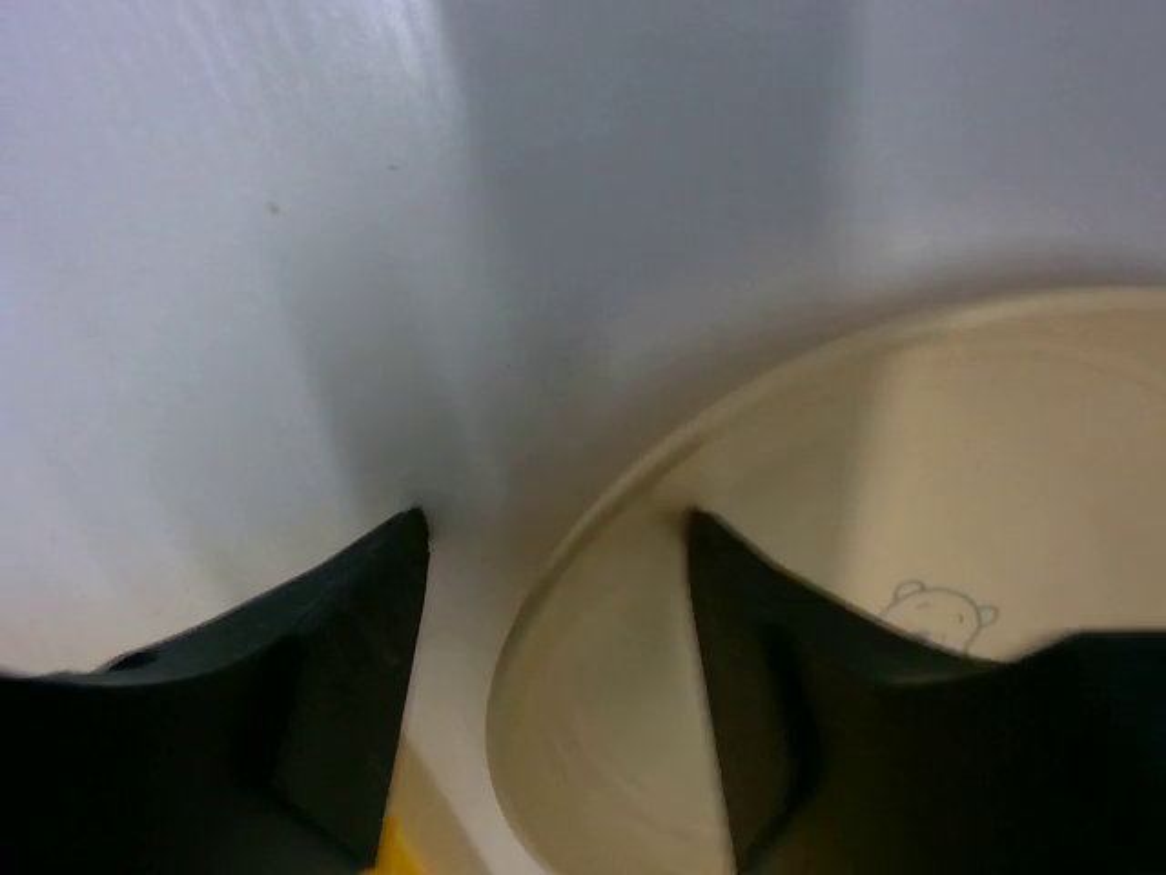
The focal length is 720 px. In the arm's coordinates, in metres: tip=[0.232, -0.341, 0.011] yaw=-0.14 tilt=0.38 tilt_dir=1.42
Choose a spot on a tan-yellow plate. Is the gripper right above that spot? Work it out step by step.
Tan-yellow plate: at (953, 465)
Where the gripper would land: (557, 527)
Gap right in the image ~ 0.076 m
Gap up in the image ~ 0.018 m
Image right, in the arm's axes = (cos(yaw), sin(yaw)) = (cos(-0.14), sin(-0.14)) = (0.990, -0.140)
Image up, in the arm's axes = (-sin(yaw), cos(yaw)) = (0.140, 0.990)
Move = gap right * image right + gap up * image up = 0.076 * (0.990, -0.140) + 0.018 * (0.140, 0.990) = (0.078, 0.007) m
Target = tip + move = (0.232, -0.341) + (0.078, 0.007) = (0.310, -0.334) m
Distance to move = sqrt(0.078**2 + 0.007**2) = 0.078 m
Lined up (within 0.02 m)? 0.078 >= 0.02, so no
